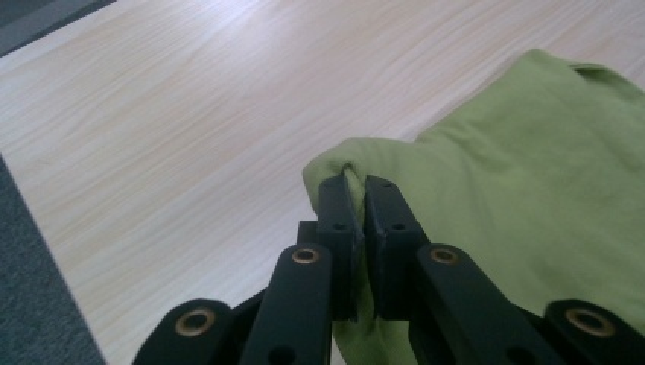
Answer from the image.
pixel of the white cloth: white cloth not found
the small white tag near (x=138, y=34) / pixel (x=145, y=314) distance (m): no small white tag in view
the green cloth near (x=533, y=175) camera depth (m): 0.25
